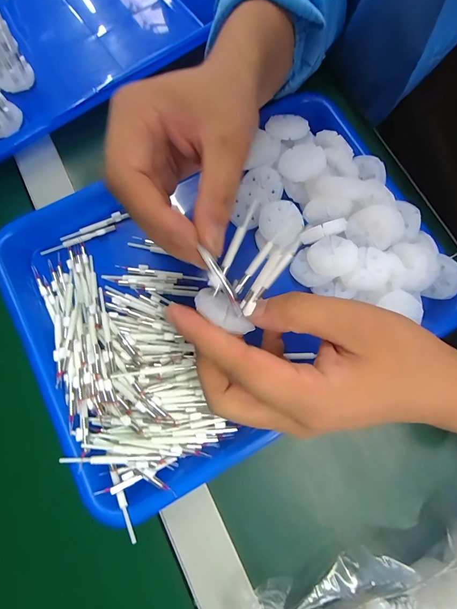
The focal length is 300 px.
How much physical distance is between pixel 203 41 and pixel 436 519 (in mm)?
479

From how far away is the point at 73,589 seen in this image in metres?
0.477

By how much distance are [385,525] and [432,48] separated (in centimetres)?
35.4

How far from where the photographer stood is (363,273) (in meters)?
0.238

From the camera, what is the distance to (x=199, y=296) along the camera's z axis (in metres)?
0.180

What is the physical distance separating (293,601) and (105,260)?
0.292 m

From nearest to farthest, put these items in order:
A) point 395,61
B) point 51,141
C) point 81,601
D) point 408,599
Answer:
point 408,599 < point 395,61 < point 51,141 < point 81,601

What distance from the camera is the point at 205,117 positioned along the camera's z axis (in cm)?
15.9

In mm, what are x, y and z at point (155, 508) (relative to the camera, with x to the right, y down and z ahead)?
(-50, 137, 212)

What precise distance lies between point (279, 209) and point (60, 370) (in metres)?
0.219

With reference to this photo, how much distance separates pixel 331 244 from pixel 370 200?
4.8 cm

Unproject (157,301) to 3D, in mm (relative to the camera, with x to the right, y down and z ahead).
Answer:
(-61, -4, 258)

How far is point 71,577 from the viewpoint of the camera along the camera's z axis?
488mm

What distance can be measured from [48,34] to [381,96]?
0.356m

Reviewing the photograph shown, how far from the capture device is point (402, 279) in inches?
9.37

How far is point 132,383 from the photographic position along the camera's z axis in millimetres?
226

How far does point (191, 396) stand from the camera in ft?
0.753

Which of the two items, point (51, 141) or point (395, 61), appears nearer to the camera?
point (395, 61)

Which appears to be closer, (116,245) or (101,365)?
(101,365)

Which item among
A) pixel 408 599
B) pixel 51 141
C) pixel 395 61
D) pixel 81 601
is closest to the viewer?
pixel 408 599

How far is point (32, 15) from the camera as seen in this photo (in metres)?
0.311

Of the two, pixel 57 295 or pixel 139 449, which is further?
pixel 57 295

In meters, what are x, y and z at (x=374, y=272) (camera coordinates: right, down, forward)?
(0.112, -0.027, 0.237)
